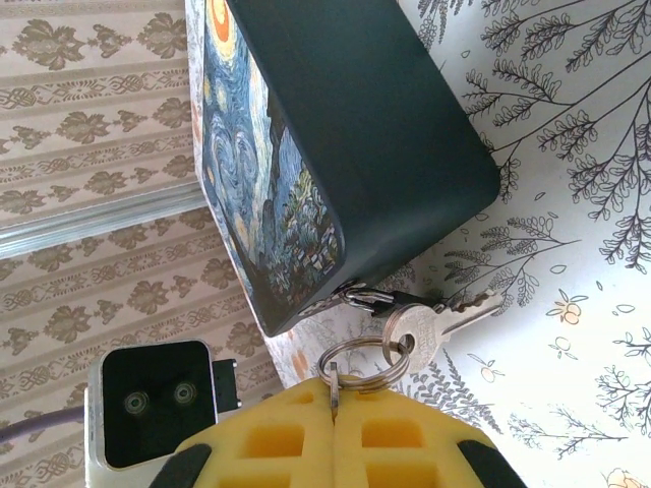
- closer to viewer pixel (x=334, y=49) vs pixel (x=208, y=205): Pixel (x=334, y=49).
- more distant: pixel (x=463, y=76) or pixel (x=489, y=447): Pixel (x=463, y=76).
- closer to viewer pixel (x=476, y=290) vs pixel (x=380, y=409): Pixel (x=380, y=409).
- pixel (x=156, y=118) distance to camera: 637 millimetres.
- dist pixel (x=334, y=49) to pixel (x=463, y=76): 51 millimetres.
